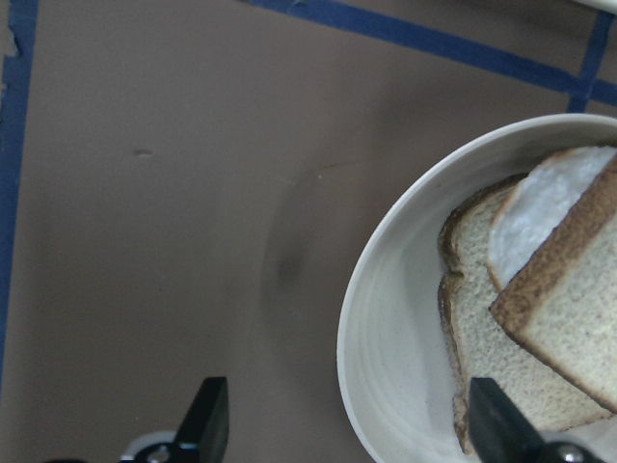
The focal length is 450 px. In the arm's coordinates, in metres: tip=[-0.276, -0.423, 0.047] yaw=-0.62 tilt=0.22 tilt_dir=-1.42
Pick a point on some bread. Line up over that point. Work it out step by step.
Bread: pixel (570, 289)
Spot straight below the gripper: (319, 324)
Error right in the image ≈ 0.091 m
Error up in the image ≈ 0.031 m
Image right, in the arm's axes = (cos(yaw), sin(yaw)) = (cos(-0.62), sin(-0.62)) = (0.814, -0.581)
Image up, in the arm's axes = (-sin(yaw), cos(yaw)) = (0.581, 0.814)
Move = error right × image right + error up × image up = 0.091 × (0.814, -0.581) + 0.031 × (0.581, 0.814) = (0.092, -0.028) m
Goal = tip + move = (-0.276, -0.423) + (0.092, -0.028) = (-0.184, -0.451) m
Length of the move = √(0.092² + (-0.028)²) = 0.096 m
Lined up already (within 0.02 m)? 0.096 ≥ 0.02, so no
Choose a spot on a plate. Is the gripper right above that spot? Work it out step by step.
Plate: pixel (386, 338)
Spot straight below the gripper: (319, 324)
Error right in the image ≈ 0.032 m
Error up in the image ≈ -0.008 m
Image right, in the arm's axes = (cos(yaw), sin(yaw)) = (cos(-0.62), sin(-0.62)) = (0.814, -0.581)
Image up, in the arm's axes = (-sin(yaw), cos(yaw)) = (0.581, 0.814)
Move = error right × image right + error up × image up = 0.032 × (0.814, -0.581) + (-0.008) × (0.581, 0.814) = (0.021, -0.025) m
Goal = tip + move = (-0.276, -0.423) + (0.021, -0.025) = (-0.255, -0.448) m
Length of the move = √(0.021² + (-0.025)²) = 0.033 m
Lined up (within 0.02 m)? 0.033 ≥ 0.02, so no
